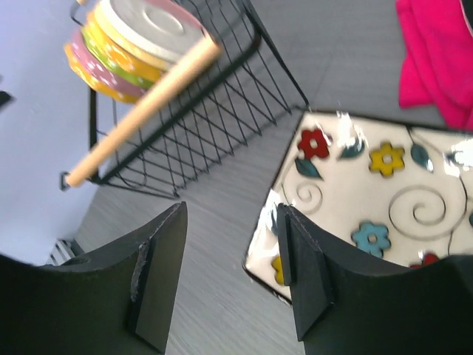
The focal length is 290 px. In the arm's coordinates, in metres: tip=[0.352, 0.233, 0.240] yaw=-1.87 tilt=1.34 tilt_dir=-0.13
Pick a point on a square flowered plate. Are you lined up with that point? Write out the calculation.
Square flowered plate: at (386, 186)
Spot straight below the gripper: (355, 260)
Gap right in the picture ~ 0.051 m
Gap up in the picture ~ 0.061 m
Picture right, in the arm's axes = (cos(yaw), sin(yaw)) = (cos(-1.87), sin(-1.87)) = (-0.295, -0.956)
Picture up, in the arm's axes = (-sin(yaw), cos(yaw)) = (0.956, -0.295)
Move = gap right * picture right + gap up * picture up = 0.051 * (-0.295, -0.956) + 0.061 * (0.956, -0.295) = (0.043, -0.067) m
New position = tip + move = (0.352, 0.233) + (0.043, -0.067) = (0.395, 0.166) m
Distance to move = sqrt(0.043**2 + (-0.067)**2) = 0.080 m
Lined up (within 0.02 m)? 0.080 >= 0.02, so no
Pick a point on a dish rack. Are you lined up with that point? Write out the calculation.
Dish rack: at (235, 103)
Spot straight below the gripper: (355, 260)
Gap right in the picture ~ -0.155 m
Gap up in the picture ~ 0.269 m
Picture right, in the arm's axes = (cos(yaw), sin(yaw)) = (cos(-1.87), sin(-1.87)) = (-0.295, -0.956)
Picture up, in the arm's axes = (-sin(yaw), cos(yaw)) = (0.956, -0.295)
Move = gap right * picture right + gap up * picture up = -0.155 * (-0.295, -0.956) + 0.269 * (0.956, -0.295) = (0.303, 0.069) m
New position = tip + move = (0.352, 0.233) + (0.303, 0.069) = (0.655, 0.302) m
Distance to move = sqrt(0.303**2 + 0.069**2) = 0.311 m
Lined up (within 0.02 m)? 0.311 >= 0.02, so no
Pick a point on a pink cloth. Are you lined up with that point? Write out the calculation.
Pink cloth: at (437, 66)
Spot straight below the gripper: (355, 260)
Gap right in the picture ~ 0.121 m
Gap up in the picture ~ 0.183 m
Picture right, in the arm's axes = (cos(yaw), sin(yaw)) = (cos(-1.87), sin(-1.87)) = (-0.295, -0.956)
Picture up, in the arm's axes = (-sin(yaw), cos(yaw)) = (0.956, -0.295)
Move = gap right * picture right + gap up * picture up = 0.121 * (-0.295, -0.956) + 0.183 * (0.956, -0.295) = (0.139, -0.170) m
New position = tip + move = (0.352, 0.233) + (0.139, -0.170) = (0.491, 0.063) m
Distance to move = sqrt(0.139**2 + (-0.170)**2) = 0.220 m
Lined up (within 0.02 m)? 0.220 >= 0.02, so no
